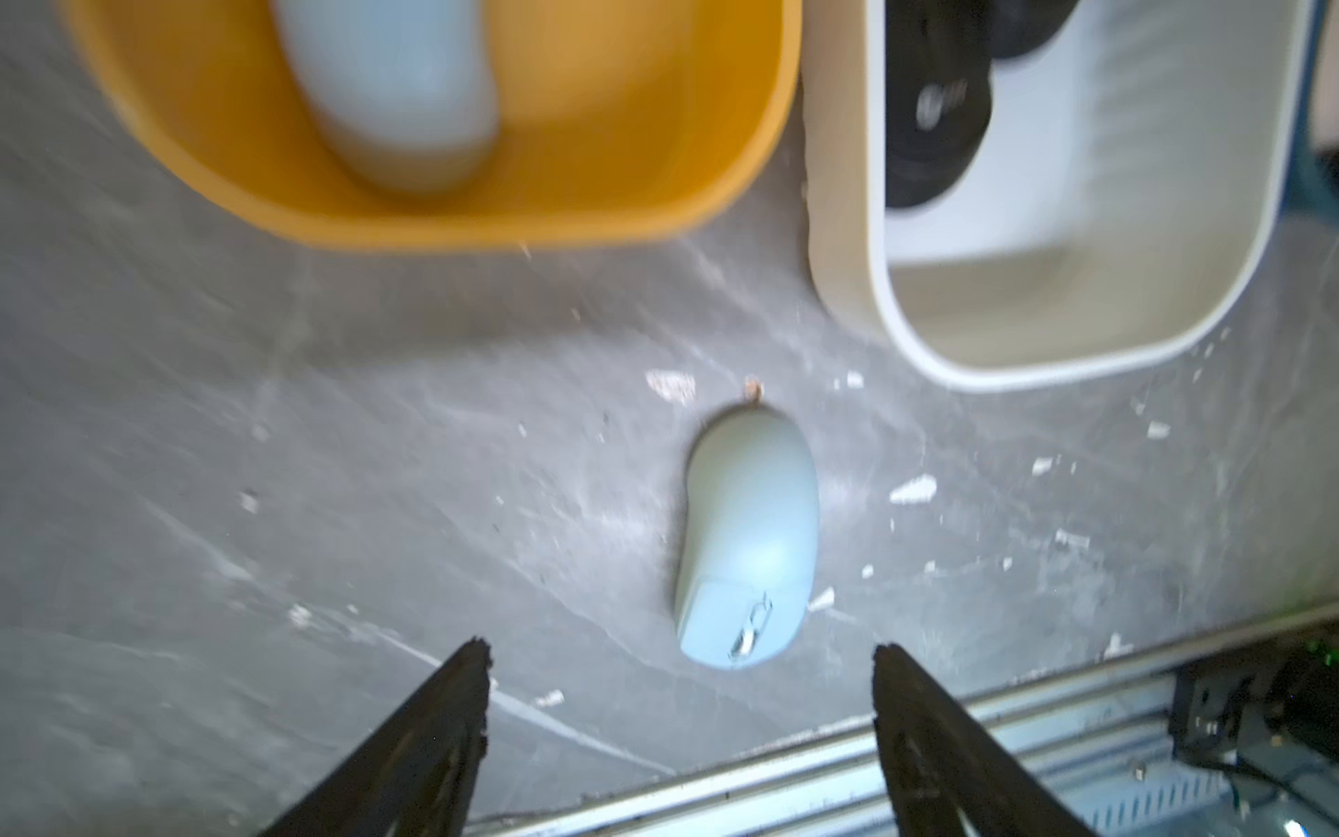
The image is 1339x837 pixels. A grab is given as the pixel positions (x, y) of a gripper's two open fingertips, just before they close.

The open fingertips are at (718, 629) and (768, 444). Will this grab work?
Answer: No

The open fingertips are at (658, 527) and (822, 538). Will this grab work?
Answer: Yes

